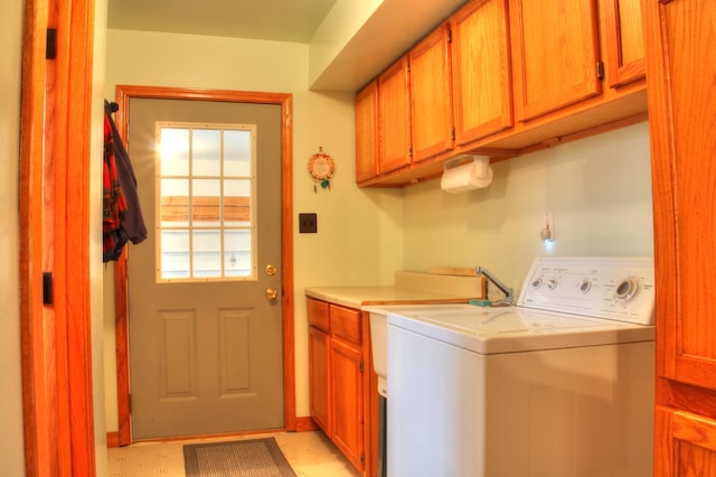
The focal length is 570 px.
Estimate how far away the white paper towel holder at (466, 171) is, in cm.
250.2
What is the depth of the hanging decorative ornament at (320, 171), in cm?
354.7
